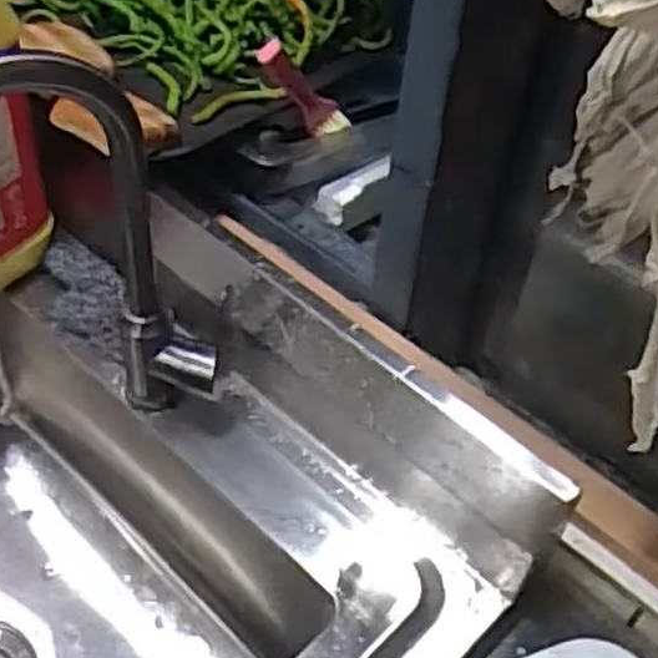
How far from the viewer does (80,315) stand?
79.6 cm

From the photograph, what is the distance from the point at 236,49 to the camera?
830 millimetres

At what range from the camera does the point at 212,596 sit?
0.872 meters

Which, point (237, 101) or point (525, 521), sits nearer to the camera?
point (525, 521)

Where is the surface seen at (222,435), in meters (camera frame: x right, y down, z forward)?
(-0.085, 0.085, 0.748)

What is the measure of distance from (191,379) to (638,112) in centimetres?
37.1

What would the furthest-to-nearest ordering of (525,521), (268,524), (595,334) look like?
(595,334) → (268,524) → (525,521)

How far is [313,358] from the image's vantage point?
0.713m

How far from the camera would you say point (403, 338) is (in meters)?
0.763

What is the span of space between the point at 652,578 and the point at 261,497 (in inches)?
11.10

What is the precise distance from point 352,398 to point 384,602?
14.5 centimetres

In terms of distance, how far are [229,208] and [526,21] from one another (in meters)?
0.367

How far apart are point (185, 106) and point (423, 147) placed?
25.0 centimetres

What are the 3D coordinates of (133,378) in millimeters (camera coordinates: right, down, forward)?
(-156, 39, 748)

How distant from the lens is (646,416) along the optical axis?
0.552 m

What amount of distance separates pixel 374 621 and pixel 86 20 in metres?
0.567

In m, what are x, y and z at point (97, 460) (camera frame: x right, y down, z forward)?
(-0.234, 0.133, 0.950)

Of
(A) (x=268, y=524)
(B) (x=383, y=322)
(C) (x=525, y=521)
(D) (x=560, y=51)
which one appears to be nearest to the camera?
(D) (x=560, y=51)

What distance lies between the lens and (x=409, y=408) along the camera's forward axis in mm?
662

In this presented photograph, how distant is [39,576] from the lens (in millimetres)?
907

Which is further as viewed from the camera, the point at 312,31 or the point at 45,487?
the point at 45,487

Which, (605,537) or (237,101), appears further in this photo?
(237,101)

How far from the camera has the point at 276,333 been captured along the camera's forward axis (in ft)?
2.357
